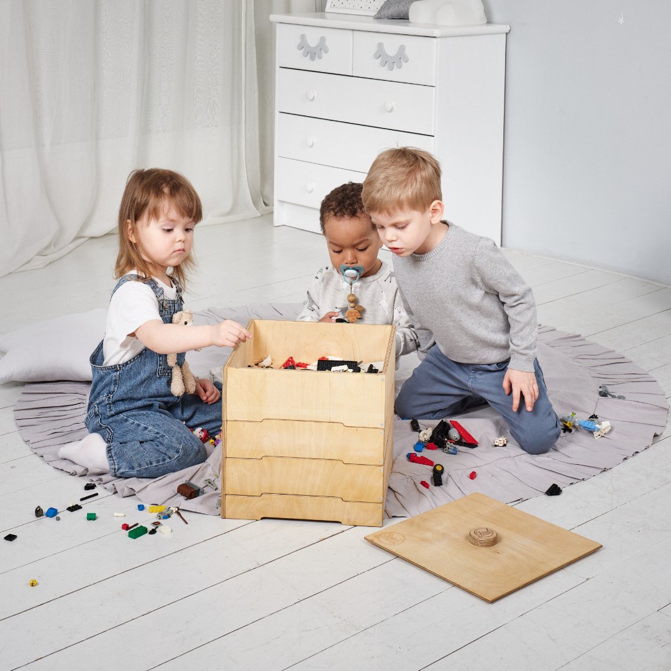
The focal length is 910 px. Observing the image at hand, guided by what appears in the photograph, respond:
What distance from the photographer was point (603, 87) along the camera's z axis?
3.17 meters

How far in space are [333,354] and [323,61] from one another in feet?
6.64

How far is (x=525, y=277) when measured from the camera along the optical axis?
3266mm

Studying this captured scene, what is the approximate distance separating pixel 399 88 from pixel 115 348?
1.87 m

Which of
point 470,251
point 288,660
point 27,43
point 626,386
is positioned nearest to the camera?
point 288,660

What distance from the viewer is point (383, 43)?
3.36m

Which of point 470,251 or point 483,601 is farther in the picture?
point 470,251

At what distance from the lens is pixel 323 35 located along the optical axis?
3.56 m

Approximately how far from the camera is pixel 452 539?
1.60 m

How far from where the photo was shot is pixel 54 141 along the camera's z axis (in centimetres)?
347

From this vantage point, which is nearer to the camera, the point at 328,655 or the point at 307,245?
the point at 328,655

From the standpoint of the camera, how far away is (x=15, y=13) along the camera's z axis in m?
3.20

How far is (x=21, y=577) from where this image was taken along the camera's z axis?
4.95ft

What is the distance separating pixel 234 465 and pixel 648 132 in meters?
2.10

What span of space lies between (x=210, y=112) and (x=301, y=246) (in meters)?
0.80

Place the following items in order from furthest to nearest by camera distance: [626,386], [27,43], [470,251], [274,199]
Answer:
[274,199] > [27,43] > [626,386] > [470,251]

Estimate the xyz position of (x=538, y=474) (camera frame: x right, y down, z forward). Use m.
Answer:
(0.41, 0.29, 1.86)

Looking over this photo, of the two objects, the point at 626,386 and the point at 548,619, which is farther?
the point at 626,386

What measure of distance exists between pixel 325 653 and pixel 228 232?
9.09 ft

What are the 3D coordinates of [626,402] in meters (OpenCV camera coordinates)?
(0.70, 0.16, 2.19)

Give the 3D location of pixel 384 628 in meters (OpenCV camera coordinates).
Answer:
(0.07, 0.44, 1.38)

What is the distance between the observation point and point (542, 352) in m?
2.49

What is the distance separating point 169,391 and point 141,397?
2.7 inches
